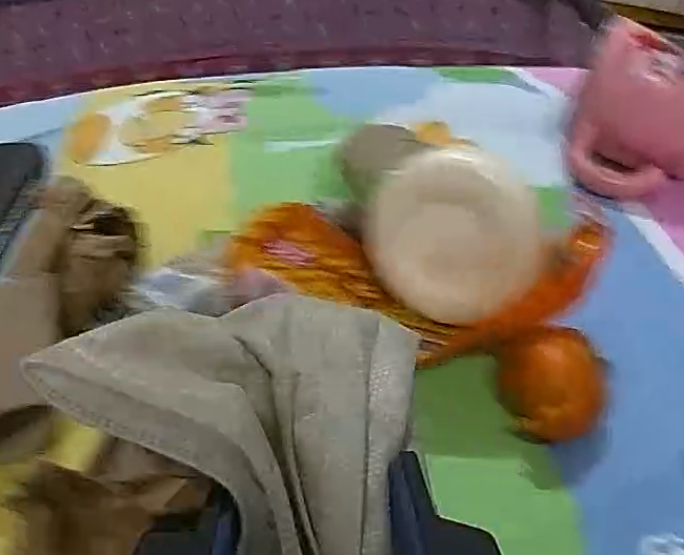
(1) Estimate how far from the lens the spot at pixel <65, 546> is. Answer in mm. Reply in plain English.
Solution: In camera coordinates, the spot at pixel <65, 546> has a depth of 126 mm.
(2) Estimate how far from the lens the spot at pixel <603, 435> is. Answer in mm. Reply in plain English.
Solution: In camera coordinates, the spot at pixel <603, 435> has a depth of 197 mm.
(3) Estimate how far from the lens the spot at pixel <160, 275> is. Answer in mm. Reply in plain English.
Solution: In camera coordinates, the spot at pixel <160, 275> has a depth of 233 mm.
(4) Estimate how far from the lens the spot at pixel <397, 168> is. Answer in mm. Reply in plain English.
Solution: In camera coordinates, the spot at pixel <397, 168> has a depth of 215 mm.
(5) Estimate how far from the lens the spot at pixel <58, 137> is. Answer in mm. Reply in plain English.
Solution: In camera coordinates, the spot at pixel <58, 137> has a depth of 342 mm.
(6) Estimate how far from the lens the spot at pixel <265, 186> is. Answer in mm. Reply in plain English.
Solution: In camera coordinates, the spot at pixel <265, 186> has a depth of 310 mm.
